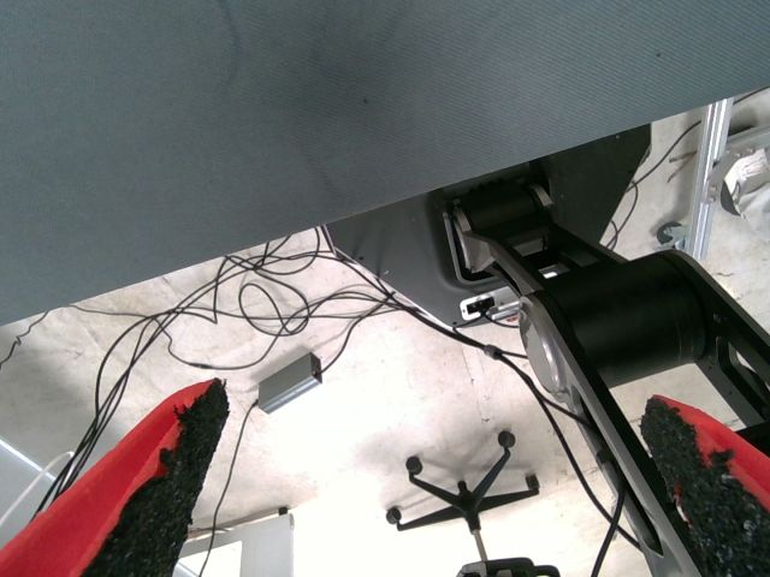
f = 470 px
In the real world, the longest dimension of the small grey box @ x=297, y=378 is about 22.7 centimeters.
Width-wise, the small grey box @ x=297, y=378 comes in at 10.0 centimeters.
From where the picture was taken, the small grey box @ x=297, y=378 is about 141.5 centimeters away.
